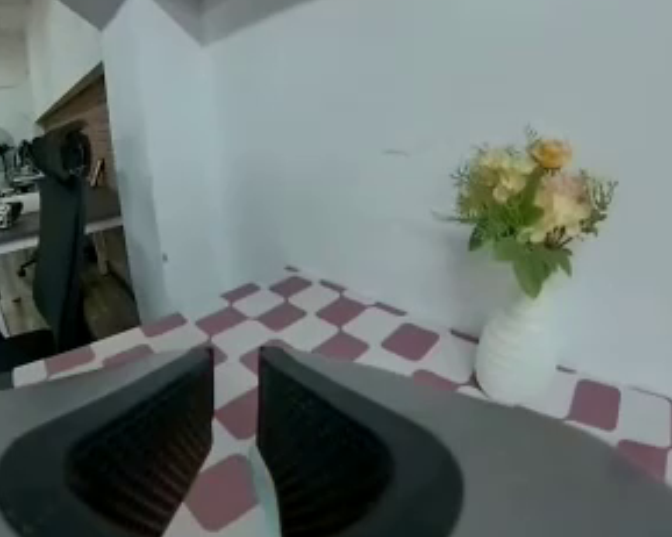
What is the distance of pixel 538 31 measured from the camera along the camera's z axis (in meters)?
0.365

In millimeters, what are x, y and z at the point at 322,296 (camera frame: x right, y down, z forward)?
(-27, 56, 720)

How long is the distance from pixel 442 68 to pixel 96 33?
60.09 inches

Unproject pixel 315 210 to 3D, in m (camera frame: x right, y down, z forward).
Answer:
(-0.042, -0.120, 0.735)

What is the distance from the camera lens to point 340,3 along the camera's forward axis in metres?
0.509

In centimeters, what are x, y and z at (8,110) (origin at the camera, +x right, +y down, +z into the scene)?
(-525.3, -234.1, 371.2)

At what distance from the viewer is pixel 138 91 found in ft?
2.424

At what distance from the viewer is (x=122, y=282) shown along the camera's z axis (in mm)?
2280

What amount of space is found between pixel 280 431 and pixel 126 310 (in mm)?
2288

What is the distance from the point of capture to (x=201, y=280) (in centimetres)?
102.8

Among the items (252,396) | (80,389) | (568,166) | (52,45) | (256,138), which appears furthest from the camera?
(52,45)

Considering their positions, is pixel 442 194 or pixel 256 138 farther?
pixel 256 138

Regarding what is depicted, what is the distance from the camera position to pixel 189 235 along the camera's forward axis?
3.119 feet

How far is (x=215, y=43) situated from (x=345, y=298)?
2.374 ft

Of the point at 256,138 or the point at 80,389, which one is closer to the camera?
the point at 80,389

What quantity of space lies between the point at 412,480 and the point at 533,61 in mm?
494

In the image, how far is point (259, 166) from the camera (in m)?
0.808

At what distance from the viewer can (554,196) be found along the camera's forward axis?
13.60 inches

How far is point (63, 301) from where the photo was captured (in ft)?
2.269

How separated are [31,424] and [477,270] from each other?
570 millimetres

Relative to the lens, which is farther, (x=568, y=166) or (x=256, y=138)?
(x=256, y=138)

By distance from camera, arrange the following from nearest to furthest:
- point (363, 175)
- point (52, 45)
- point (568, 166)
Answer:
point (568, 166), point (363, 175), point (52, 45)

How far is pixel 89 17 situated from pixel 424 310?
130.4 centimetres
